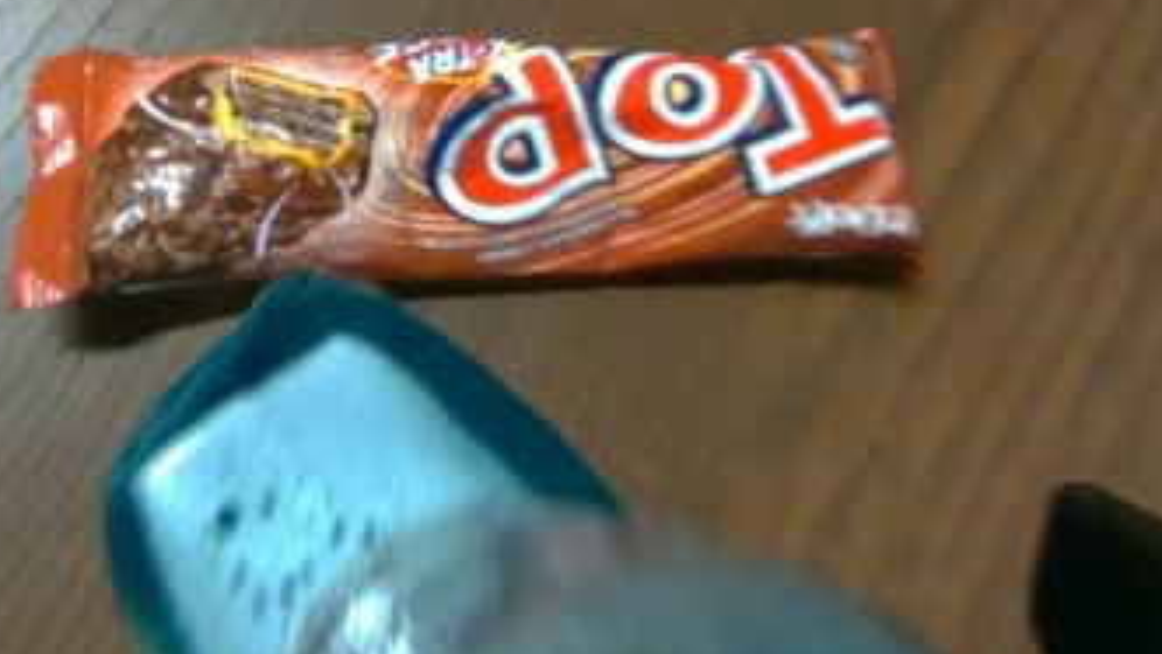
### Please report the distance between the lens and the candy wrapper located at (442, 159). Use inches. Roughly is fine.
approx. 8 inches

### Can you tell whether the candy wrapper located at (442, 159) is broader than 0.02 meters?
yes

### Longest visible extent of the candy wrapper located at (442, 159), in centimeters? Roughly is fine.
approx. 16 centimeters

